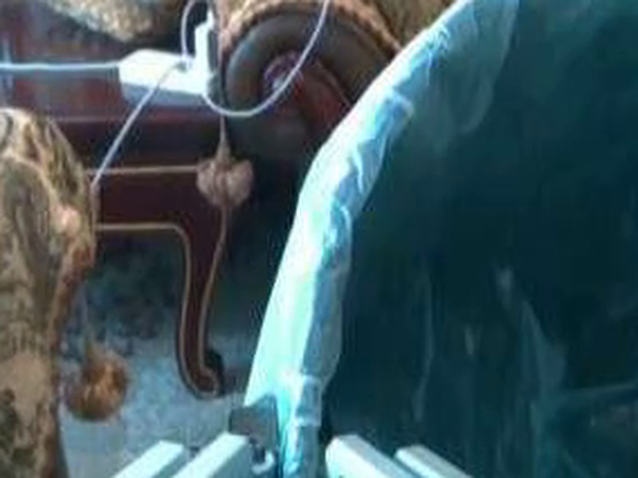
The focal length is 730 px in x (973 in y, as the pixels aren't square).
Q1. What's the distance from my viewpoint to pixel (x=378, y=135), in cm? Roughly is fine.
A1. 22

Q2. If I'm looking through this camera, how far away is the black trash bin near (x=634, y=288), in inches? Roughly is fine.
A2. 12

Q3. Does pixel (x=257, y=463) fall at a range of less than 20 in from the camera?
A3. Yes.

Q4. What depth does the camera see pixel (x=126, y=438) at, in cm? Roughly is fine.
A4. 143

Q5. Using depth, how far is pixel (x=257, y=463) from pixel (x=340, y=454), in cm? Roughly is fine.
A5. 2

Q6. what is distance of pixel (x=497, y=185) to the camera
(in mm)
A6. 284

